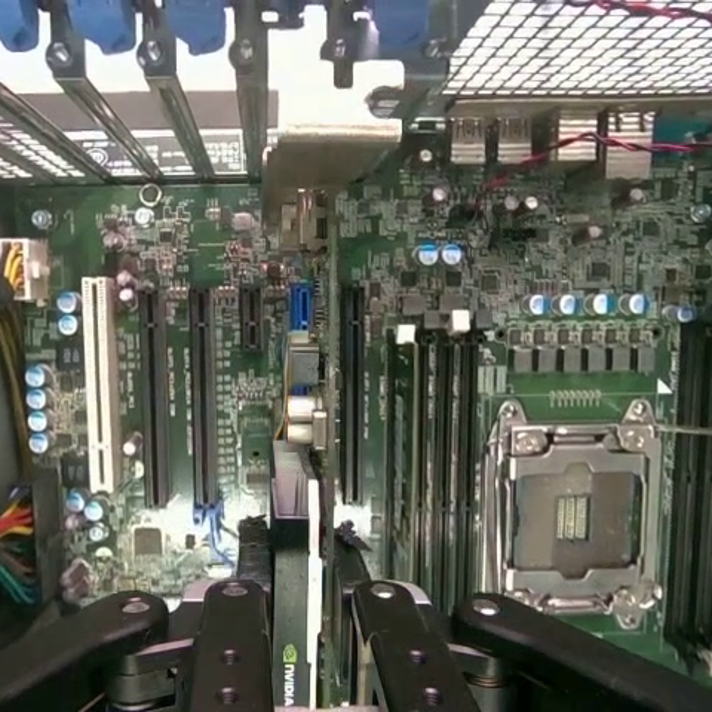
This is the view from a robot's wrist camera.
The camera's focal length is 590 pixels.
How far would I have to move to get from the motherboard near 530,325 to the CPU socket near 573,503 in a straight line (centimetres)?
7.8 centimetres
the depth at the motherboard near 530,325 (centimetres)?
24.2 centimetres
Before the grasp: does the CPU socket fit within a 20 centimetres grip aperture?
Yes
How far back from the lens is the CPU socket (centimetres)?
24.7 centimetres
